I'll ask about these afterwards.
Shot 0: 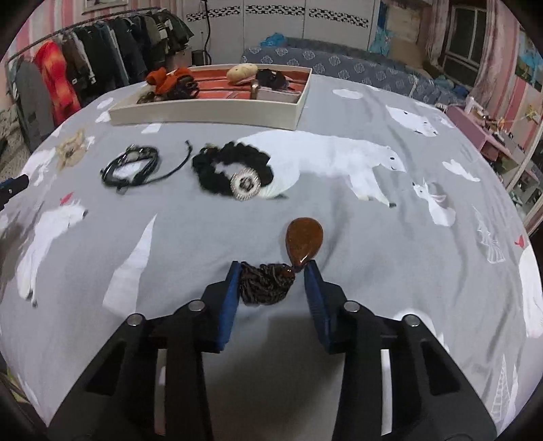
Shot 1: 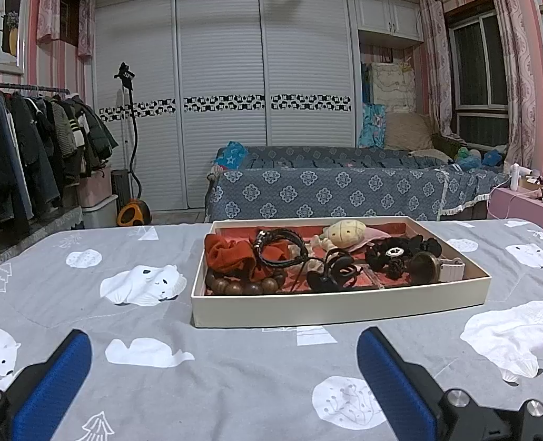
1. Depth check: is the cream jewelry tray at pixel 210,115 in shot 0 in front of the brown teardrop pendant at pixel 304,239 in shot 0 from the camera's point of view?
nope
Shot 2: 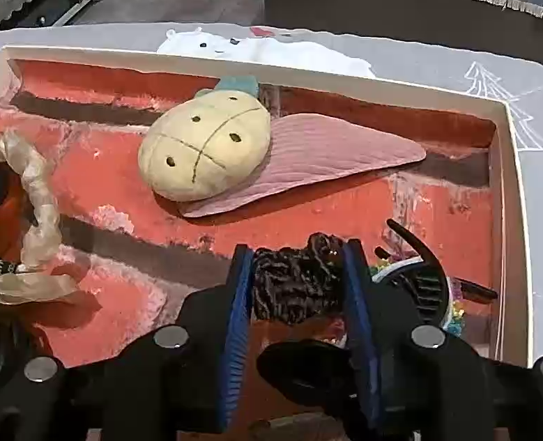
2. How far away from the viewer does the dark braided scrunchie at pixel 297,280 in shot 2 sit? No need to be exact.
That's 119 millimetres.
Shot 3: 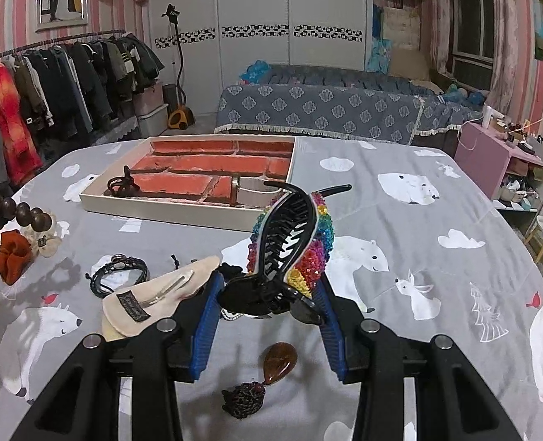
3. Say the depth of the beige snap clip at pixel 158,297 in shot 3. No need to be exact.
201 millimetres.
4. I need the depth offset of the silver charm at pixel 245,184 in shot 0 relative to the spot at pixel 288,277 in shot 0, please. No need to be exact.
The silver charm at pixel 245,184 in shot 0 is 45 millimetres farther back.
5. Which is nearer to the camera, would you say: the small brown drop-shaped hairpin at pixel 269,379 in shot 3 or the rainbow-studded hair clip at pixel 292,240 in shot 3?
It's the rainbow-studded hair clip.
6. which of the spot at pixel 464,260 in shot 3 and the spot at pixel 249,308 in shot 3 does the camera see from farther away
The spot at pixel 464,260 in shot 3 is farther.
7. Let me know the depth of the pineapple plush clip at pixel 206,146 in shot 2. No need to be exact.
Its depth is about 160 millimetres.
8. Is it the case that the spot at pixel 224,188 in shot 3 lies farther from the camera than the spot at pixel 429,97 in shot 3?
nope
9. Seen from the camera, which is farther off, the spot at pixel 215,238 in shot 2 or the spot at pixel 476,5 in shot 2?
The farther one is the spot at pixel 476,5 in shot 2.
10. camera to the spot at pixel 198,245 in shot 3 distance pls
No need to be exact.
Somewhere near 288 millimetres.
